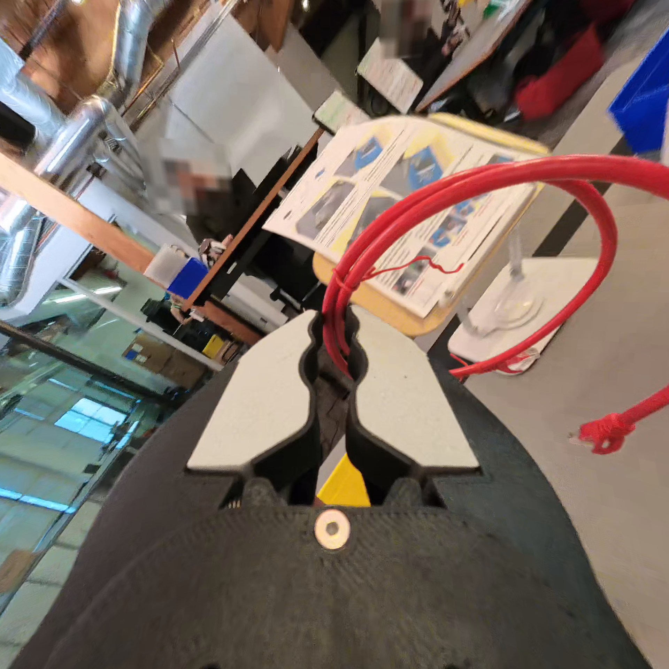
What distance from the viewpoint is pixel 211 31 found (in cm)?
345.8

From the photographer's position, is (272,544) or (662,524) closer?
(272,544)

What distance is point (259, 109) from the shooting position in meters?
3.93

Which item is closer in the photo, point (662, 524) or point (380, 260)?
point (662, 524)

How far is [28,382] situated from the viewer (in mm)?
4021

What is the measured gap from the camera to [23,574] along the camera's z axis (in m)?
3.21

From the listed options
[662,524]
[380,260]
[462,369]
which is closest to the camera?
[462,369]

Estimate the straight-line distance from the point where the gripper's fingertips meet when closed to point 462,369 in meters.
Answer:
0.12

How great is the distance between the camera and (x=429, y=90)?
7.872 feet

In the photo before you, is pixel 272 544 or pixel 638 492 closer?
pixel 272 544

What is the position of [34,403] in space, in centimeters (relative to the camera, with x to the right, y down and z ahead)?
(-508.6, 116.7, 476.1)

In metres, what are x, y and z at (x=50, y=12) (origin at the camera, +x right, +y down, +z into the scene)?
(-1.844, -2.088, 1.820)

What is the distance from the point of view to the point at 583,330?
1.302 feet

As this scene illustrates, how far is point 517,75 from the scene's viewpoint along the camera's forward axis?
2.17 meters

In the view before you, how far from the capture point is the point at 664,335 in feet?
1.08

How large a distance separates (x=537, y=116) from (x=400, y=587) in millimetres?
3220

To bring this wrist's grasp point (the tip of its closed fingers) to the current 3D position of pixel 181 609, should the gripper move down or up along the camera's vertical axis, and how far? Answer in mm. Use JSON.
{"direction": "down", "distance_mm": 50}

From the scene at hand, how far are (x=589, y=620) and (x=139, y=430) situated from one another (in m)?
6.08

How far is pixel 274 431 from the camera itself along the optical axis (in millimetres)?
70

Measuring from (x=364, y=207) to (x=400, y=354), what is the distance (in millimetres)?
427

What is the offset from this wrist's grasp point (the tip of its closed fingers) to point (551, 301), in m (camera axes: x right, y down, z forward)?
(0.351, -0.043, 0.311)

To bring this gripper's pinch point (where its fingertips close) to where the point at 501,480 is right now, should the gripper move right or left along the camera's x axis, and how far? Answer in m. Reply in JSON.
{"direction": "right", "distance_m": 0.035}

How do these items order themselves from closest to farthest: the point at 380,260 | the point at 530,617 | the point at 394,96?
the point at 530,617, the point at 380,260, the point at 394,96

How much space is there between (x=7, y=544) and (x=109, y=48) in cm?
629.3

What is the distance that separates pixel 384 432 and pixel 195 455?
1.77 inches

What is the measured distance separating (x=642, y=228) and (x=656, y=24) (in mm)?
2814

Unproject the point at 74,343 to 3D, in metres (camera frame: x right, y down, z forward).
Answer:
(-4.156, 0.148, 4.491)
